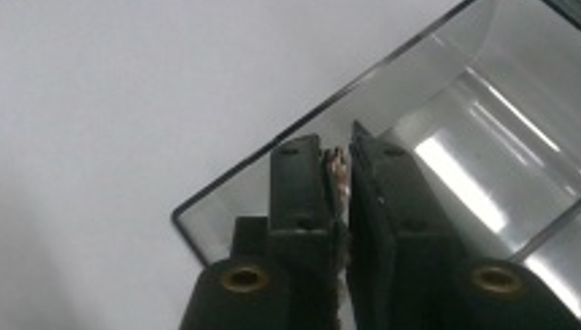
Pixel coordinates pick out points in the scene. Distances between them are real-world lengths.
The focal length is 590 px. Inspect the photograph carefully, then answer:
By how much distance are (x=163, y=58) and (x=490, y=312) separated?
0.187m

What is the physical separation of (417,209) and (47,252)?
15.9cm

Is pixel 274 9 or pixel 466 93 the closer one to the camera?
pixel 466 93

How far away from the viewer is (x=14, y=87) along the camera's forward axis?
0.232 meters

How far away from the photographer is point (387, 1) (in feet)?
0.754

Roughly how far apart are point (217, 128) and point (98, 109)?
1.90 inches

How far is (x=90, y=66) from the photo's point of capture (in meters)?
0.232

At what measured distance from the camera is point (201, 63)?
0.746 feet

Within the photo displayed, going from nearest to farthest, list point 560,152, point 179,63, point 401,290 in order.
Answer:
point 401,290
point 560,152
point 179,63

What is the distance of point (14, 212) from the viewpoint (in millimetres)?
210

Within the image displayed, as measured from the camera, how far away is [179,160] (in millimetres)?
211

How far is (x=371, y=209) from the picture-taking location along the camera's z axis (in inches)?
3.49

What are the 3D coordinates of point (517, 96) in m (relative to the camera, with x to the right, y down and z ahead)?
(0.078, -0.024, 0.205)

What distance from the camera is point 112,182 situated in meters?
0.211

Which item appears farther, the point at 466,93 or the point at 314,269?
the point at 466,93

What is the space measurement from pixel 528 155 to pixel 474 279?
0.135 metres

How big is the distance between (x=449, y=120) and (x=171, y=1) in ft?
0.402

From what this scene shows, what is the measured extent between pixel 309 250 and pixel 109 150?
152mm

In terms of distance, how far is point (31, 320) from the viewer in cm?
19.4

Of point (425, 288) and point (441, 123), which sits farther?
point (441, 123)

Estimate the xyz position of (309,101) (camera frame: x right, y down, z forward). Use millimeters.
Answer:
(7, -23, 216)

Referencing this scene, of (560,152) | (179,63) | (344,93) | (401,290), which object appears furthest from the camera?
(179,63)

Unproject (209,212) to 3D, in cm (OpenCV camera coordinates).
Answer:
(-2.4, 1.4, 16.9)
